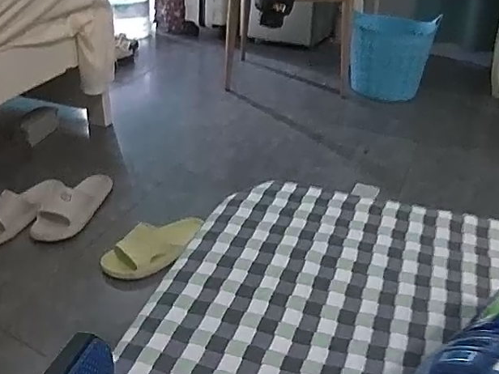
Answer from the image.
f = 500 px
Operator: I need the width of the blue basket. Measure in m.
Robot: 0.30
